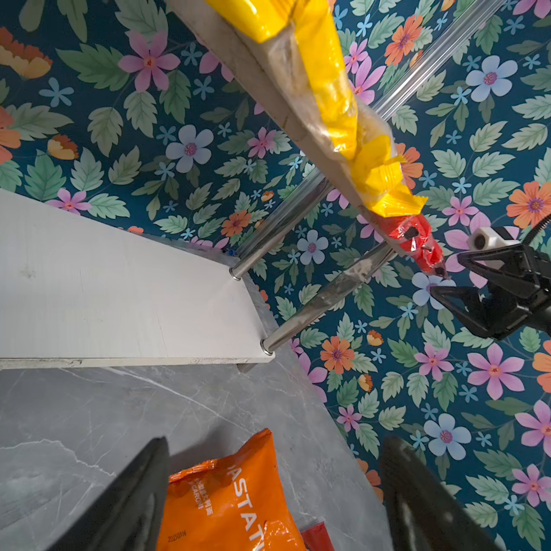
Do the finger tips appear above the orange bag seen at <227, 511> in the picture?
yes
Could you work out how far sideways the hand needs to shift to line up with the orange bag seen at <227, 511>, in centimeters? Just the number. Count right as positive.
-5.6
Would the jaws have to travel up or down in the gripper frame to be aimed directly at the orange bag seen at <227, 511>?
down
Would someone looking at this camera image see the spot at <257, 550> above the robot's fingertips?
no
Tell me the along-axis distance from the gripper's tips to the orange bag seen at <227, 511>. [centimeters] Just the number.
12.1
